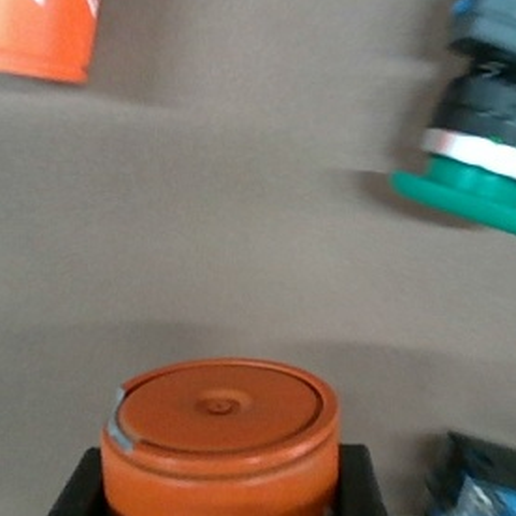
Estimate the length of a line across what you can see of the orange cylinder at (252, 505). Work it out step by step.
Real size ≈ 4.0 cm
Opposite edges: (109, 505), (333, 505)
Size in the image = 333 - 109 = 224 px
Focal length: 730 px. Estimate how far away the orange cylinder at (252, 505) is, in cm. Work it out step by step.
Distance from the camera = focal length * real size / size in the image = 730 * 4.0 / 224 = 13.0 cm
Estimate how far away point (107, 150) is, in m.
0.190
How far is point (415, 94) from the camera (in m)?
0.186
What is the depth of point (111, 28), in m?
0.186
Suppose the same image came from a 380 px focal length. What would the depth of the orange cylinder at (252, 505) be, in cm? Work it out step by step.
Distance from the camera = focal length * real size / size in the image = 380 * 4.0 / 224 = 6.8 cm
